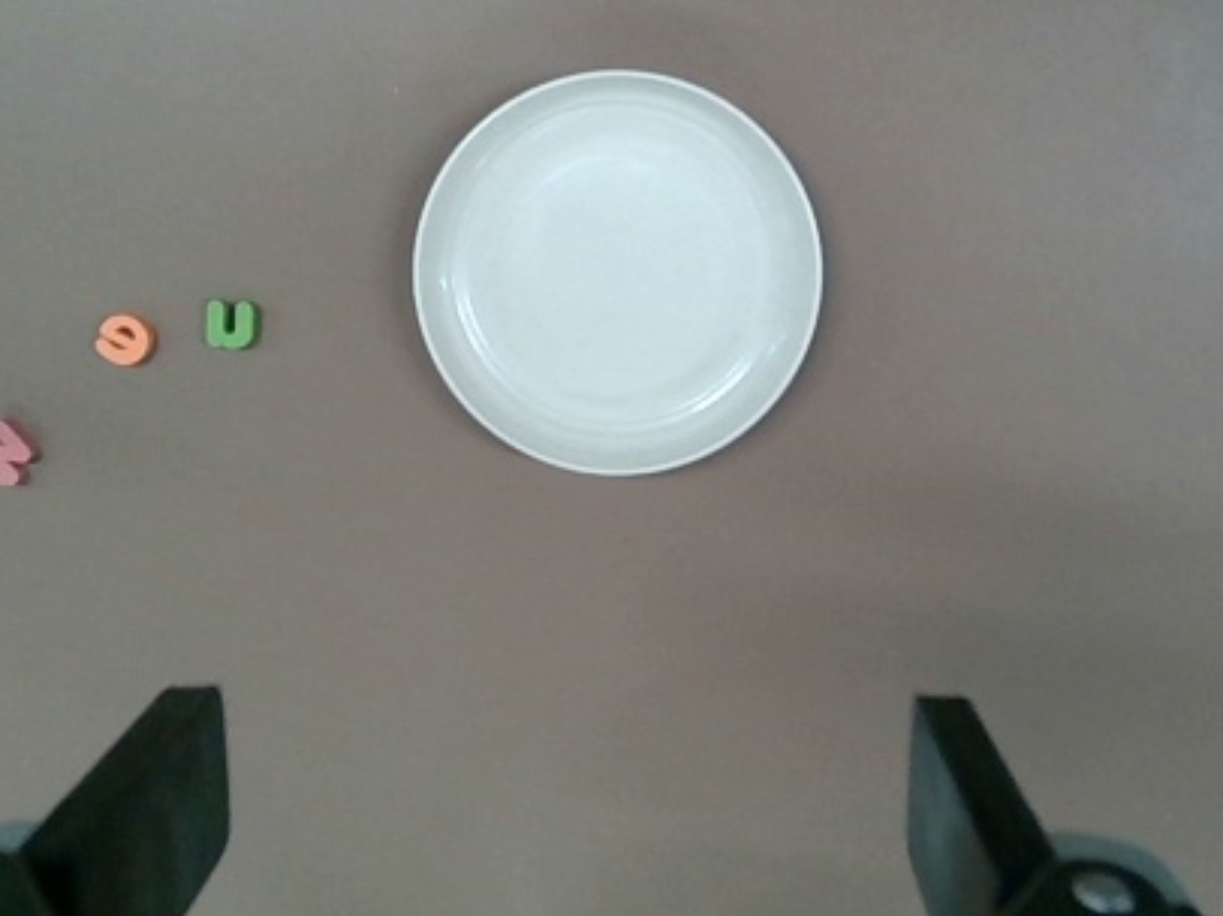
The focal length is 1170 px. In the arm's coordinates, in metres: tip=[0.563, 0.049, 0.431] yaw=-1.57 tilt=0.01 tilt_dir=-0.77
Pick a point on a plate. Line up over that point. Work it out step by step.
Plate: pixel (619, 248)
Where the gripper would land: (621, 322)
Error right in the image: about -0.001 m
Error up in the image: about 0.038 m
Image right, in the arm's axes = (cos(yaw), sin(yaw)) = (cos(-1.57), sin(-1.57)) = (0.001, -1.000)
Image up, in the arm's axes = (-sin(yaw), cos(yaw)) = (1.000, 0.001)
Move = error right * image right + error up * image up = -0.001 * (0.001, -1.000) + 0.038 * (1.000, 0.001) = (0.038, 0.001) m
New position = tip + move = (0.563, 0.049) + (0.038, 0.001) = (0.601, 0.050) m
Length of the move = sqrt(0.038^2 + 0.001^2) = 0.038 m
Lined up before the move (within 0.02 m)? 0.038 >= 0.02, so no
